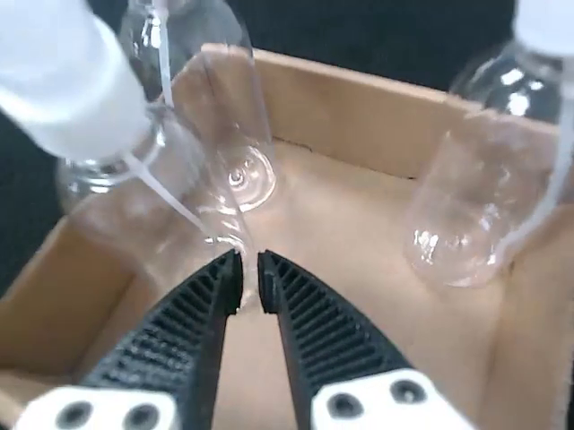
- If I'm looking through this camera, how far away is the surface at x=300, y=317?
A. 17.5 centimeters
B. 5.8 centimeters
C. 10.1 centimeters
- C.
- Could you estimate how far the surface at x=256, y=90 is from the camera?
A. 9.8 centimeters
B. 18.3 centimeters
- B.
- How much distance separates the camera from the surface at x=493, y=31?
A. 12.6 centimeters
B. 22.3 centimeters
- B.
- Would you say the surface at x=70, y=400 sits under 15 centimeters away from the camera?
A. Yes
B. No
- A.
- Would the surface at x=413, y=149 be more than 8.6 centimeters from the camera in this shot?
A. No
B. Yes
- B.
